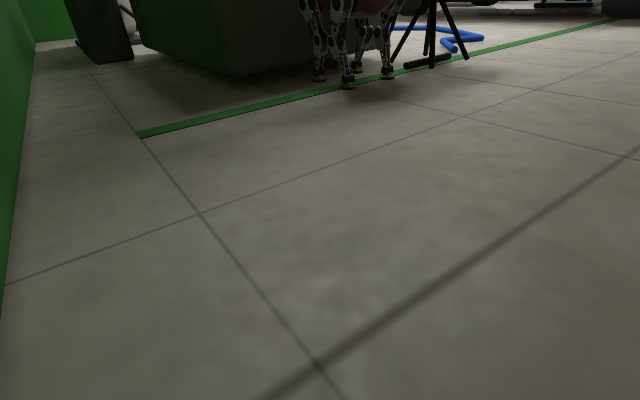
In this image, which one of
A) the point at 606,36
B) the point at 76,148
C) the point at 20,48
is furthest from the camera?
the point at 20,48

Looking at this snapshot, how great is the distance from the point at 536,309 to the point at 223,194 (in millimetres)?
859

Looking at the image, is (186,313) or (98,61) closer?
(186,313)

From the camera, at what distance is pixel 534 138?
4.292ft

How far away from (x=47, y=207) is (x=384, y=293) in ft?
3.517

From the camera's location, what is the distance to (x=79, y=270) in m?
0.832

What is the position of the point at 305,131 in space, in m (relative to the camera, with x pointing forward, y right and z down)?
(1.541, -0.063, -0.298)

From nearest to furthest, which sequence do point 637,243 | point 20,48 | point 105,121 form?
point 637,243 < point 105,121 < point 20,48

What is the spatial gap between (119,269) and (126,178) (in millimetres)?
535

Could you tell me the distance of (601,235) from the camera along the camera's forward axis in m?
0.811

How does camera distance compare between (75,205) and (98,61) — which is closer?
(75,205)

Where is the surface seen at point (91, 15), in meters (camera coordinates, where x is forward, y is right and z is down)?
(3.492, -2.250, -1.817)

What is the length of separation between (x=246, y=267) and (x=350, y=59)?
2588 millimetres

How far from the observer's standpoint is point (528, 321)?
2.051ft

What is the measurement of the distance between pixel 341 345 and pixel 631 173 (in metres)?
1.032

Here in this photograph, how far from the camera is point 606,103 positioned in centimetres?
158.6

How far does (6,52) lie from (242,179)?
235.3 cm

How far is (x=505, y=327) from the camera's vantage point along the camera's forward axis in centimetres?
61.8

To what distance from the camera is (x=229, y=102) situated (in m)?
2.047

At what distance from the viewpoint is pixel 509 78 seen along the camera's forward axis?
6.824ft

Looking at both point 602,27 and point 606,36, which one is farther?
point 602,27

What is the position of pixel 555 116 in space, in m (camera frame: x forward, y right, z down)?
(1.489, 0.989, -0.351)

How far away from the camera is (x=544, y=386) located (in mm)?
525
